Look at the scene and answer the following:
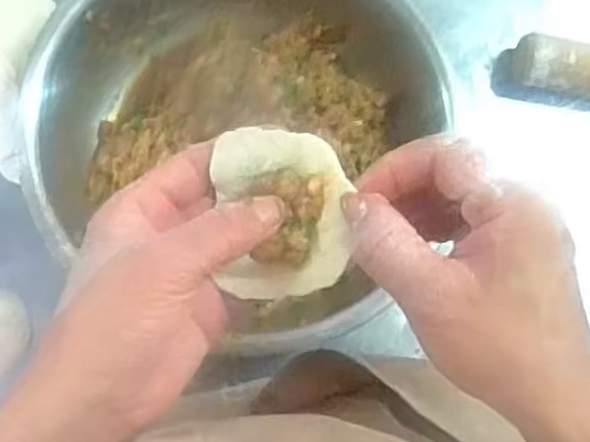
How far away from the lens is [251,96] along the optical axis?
0.480 m

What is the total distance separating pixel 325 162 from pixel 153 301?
0.307ft

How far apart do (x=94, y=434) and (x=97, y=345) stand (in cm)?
3.5

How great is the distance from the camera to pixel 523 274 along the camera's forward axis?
0.252 metres

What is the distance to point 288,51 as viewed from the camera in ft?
1.760

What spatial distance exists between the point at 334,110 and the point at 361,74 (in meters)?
0.077

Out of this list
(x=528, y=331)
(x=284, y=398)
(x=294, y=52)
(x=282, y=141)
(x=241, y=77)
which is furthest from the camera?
(x=294, y=52)

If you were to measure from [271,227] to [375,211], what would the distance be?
0.044 metres

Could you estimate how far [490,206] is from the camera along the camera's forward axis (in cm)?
26.0

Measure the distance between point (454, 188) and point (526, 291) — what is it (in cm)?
4.5

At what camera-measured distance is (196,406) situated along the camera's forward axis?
0.392 metres

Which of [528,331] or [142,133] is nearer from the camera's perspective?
[528,331]

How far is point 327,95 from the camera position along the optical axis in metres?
0.492

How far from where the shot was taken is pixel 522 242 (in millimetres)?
254

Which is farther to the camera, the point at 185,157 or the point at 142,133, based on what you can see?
the point at 142,133

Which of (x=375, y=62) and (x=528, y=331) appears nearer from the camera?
(x=528, y=331)

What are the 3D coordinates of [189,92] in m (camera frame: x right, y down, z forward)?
(-0.072, -0.088, 0.504)

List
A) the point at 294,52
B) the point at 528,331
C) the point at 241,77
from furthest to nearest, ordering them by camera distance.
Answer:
the point at 294,52 > the point at 241,77 > the point at 528,331

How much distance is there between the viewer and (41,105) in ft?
1.504

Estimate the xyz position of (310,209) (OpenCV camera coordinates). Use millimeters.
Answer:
(6, -5, 300)

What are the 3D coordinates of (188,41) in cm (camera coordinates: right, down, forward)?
(-7.7, -13.1, 53.5)

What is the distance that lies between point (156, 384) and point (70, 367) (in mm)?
36

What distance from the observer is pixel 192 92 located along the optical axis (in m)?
0.503
